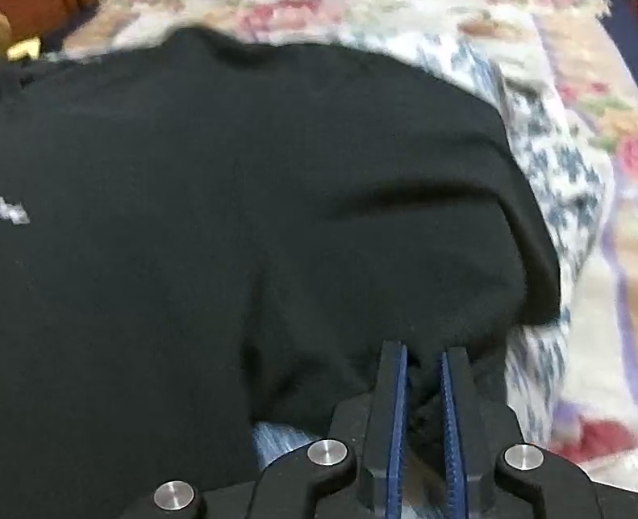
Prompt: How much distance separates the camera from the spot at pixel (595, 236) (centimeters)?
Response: 49

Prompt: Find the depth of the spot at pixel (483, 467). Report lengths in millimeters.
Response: 70

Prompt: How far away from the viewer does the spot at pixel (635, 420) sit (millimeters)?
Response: 348

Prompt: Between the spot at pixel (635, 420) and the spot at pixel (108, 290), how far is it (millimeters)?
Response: 405

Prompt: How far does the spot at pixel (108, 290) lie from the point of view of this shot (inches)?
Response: 7

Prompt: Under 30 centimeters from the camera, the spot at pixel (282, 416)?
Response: yes

